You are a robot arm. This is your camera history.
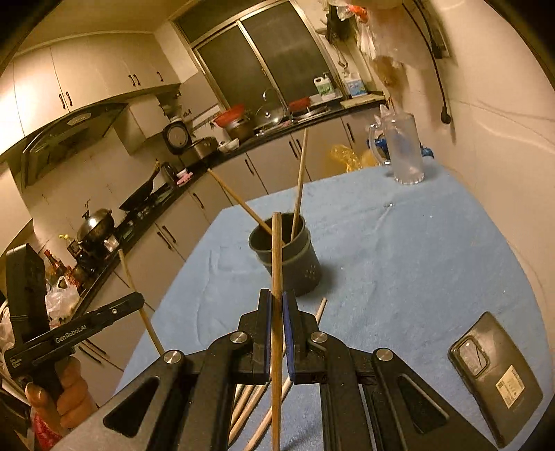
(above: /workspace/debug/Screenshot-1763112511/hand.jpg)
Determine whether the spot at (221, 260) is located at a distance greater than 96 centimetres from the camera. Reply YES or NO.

NO.

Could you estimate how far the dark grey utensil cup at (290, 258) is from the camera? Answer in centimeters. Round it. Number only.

26

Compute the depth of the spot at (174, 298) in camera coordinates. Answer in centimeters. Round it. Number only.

44

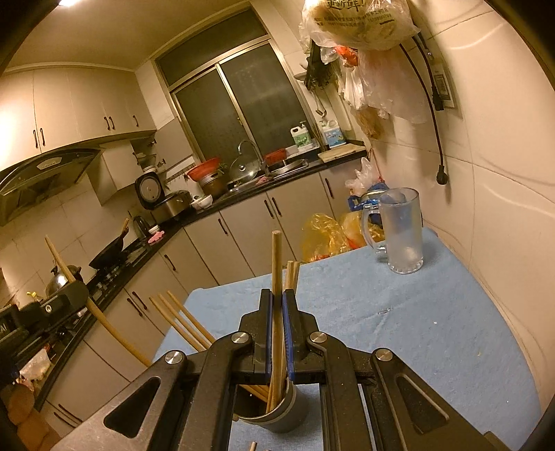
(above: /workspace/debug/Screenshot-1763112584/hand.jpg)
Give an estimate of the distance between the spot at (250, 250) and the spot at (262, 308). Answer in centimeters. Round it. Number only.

151

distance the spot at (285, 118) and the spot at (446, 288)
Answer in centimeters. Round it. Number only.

184

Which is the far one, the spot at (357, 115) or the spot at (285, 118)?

spot at (285, 118)

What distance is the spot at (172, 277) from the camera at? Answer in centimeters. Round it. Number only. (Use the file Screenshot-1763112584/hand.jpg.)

129

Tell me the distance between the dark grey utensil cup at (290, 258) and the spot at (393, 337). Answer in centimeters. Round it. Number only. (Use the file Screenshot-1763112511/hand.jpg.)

16

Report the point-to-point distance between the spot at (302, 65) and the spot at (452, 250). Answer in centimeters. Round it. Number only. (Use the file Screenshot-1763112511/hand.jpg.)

200

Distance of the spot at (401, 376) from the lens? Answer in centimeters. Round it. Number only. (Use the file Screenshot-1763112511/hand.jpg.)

5

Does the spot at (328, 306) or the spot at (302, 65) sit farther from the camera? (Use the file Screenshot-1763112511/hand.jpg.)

spot at (302, 65)

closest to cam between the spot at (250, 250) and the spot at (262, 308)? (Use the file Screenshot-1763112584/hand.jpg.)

spot at (262, 308)

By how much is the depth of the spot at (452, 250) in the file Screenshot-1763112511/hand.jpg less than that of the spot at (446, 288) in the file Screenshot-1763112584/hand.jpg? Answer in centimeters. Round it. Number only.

4

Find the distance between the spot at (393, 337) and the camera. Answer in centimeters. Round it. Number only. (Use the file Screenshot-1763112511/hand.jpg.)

20

